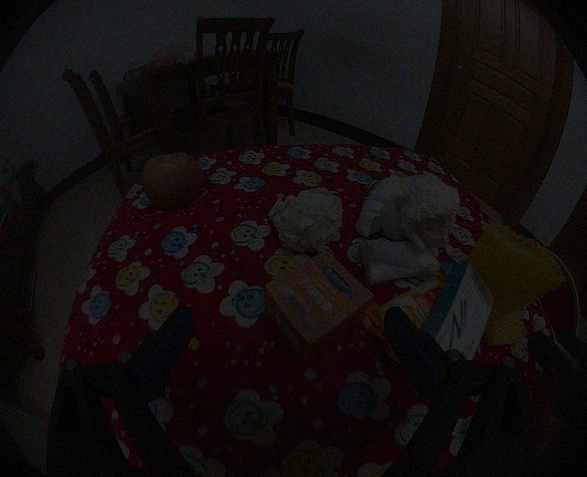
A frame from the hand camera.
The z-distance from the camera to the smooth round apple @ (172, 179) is 0.216 m.
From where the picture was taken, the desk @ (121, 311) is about 0.148 m away.
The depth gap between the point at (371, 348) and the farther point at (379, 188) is 0.057 m.
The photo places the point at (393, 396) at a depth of 0.115 m.
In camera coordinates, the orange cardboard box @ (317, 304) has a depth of 0.119 m.
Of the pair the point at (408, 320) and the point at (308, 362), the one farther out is the point at (308, 362).
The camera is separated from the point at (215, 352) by 0.138 m.
